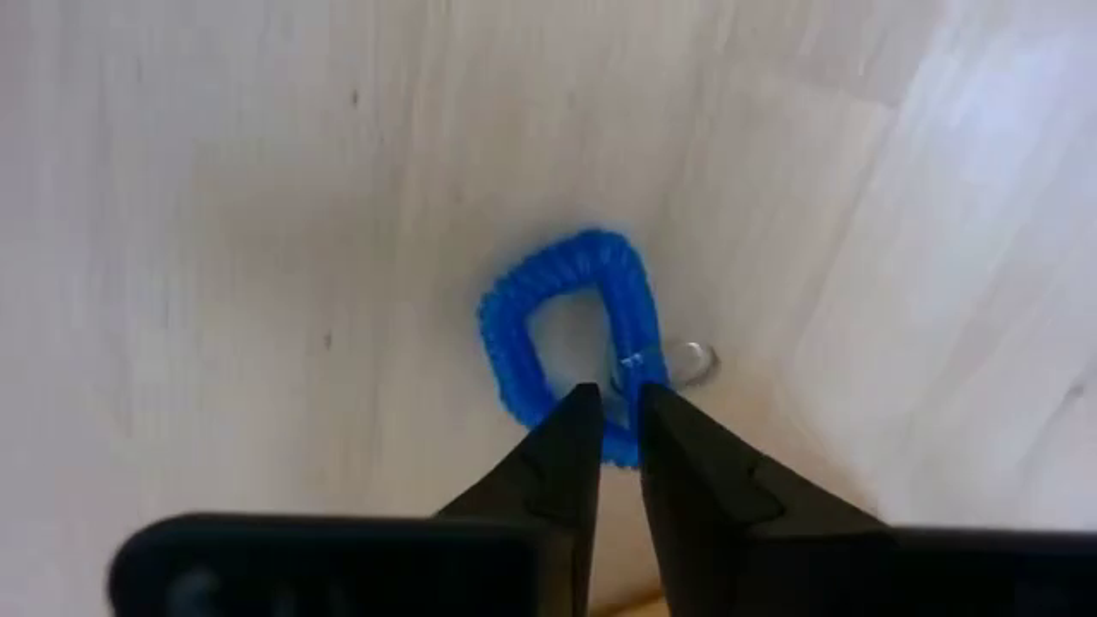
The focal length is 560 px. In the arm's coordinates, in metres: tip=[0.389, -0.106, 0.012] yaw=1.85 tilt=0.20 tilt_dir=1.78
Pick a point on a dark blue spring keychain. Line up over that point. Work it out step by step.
Dark blue spring keychain: at (592, 259)
Going straight down, the gripper lands at: (583, 374)
Error right in the picture ≈ 0.000 m
Error up in the picture ≈ 0.028 m
Picture right, in the arm's axes = (cos(yaw), sin(yaw)) = (cos(1.85), sin(1.85)) = (-0.276, 0.961)
Picture up, in the arm's axes = (-sin(yaw), cos(yaw)) = (-0.961, -0.276)
Move = error right × picture right + error up × picture up = 0.000 × (-0.276, 0.961) + 0.028 × (-0.961, -0.276) = (-0.027, -0.008) m
New position = tip + move = (0.389, -0.106) + (-0.027, -0.008) = (0.362, -0.114) m
Length of the move = √((-0.027)² + (-0.008)²) = 0.028 m
Already lined up (within 0.02 m)? 0.028 ≥ 0.02, so no
